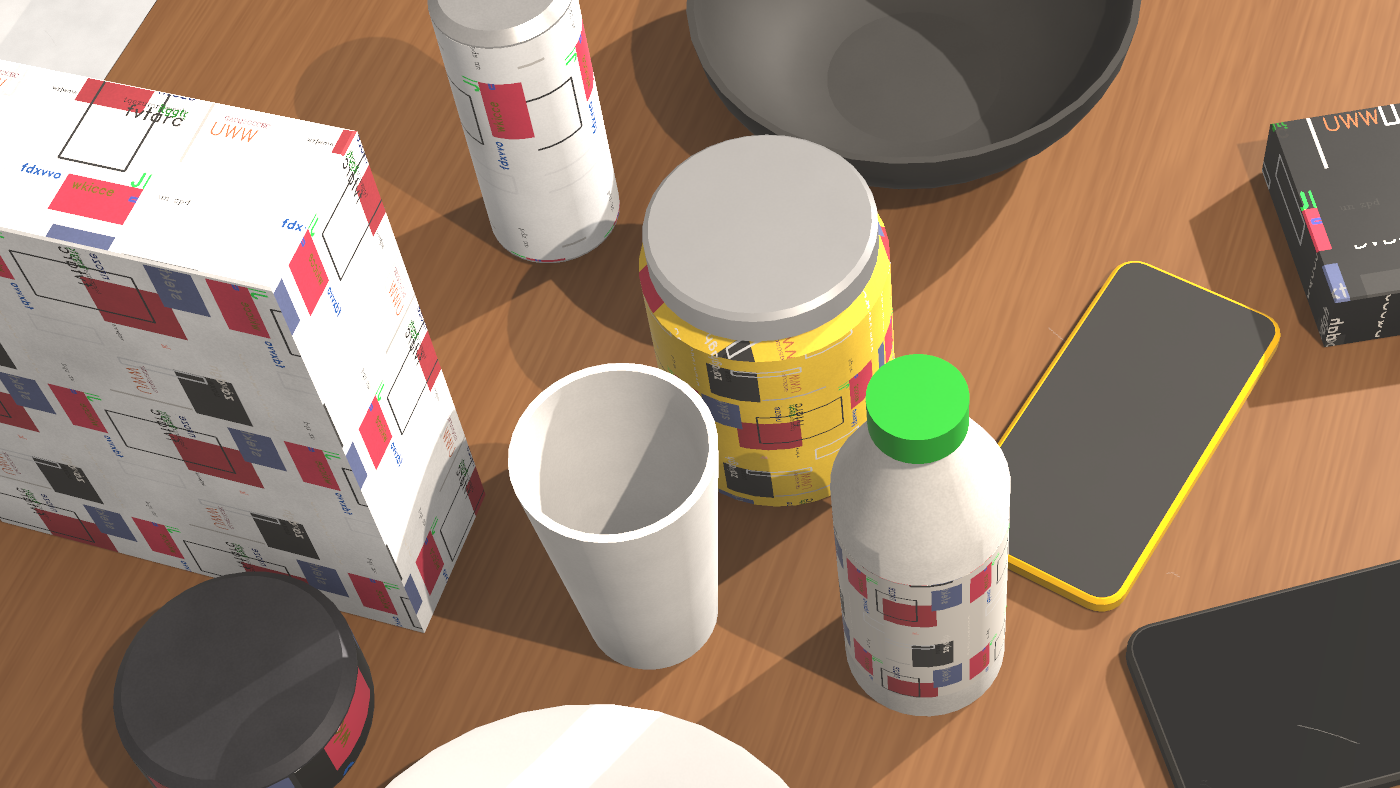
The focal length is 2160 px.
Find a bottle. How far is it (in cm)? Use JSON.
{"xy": [921, 541], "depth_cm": 64.8}
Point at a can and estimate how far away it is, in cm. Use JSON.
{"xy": [531, 122], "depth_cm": 79.2}
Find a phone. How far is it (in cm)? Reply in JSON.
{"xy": [1126, 429], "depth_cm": 78.8}
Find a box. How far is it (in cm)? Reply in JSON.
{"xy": [218, 348], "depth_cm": 64.6}
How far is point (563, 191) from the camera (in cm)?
82.8
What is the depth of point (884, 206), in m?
0.87
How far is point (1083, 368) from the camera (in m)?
0.80
